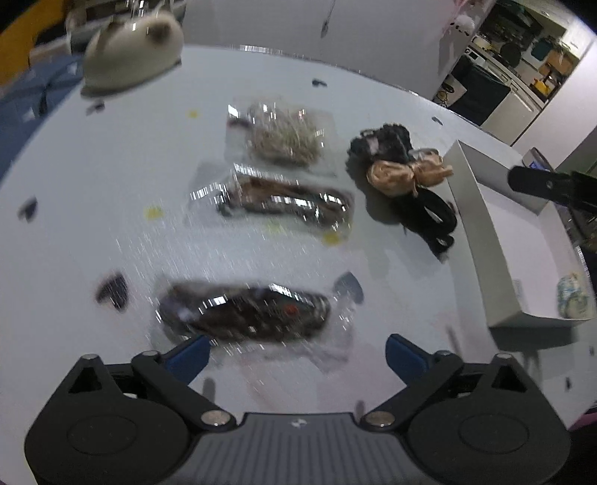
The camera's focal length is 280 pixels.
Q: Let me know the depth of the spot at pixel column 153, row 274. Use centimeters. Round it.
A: 20 centimeters.
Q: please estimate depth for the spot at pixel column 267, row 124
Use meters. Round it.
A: 0.26 meters.
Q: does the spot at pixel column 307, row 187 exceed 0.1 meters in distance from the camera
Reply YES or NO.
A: YES.
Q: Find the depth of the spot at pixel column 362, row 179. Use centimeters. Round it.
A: 30 centimeters.
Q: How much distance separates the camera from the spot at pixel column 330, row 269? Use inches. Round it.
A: 9 inches.
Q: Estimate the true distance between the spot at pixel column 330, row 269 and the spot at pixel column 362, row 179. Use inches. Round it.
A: 5 inches.
